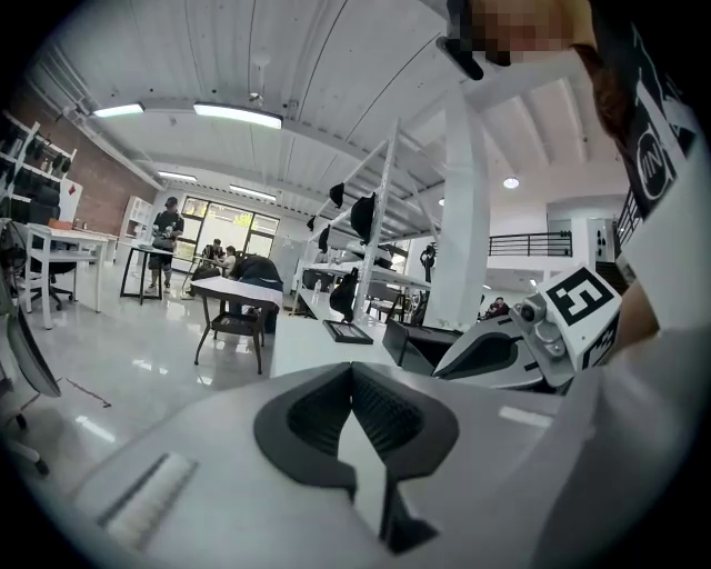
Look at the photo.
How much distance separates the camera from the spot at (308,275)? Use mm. It's about 2809 mm away.
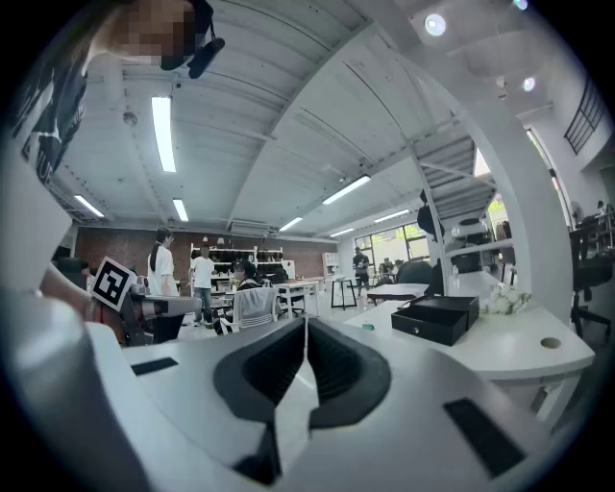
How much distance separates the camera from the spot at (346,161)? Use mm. It's about 2489 mm away.
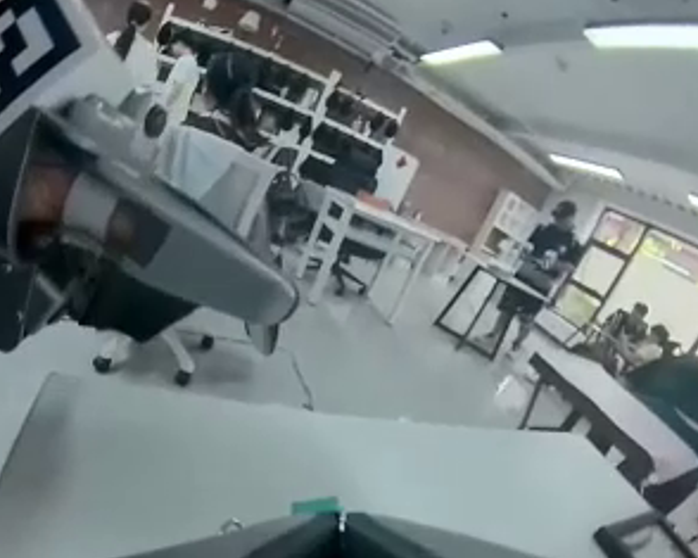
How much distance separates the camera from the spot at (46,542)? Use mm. It's about 101 mm away.
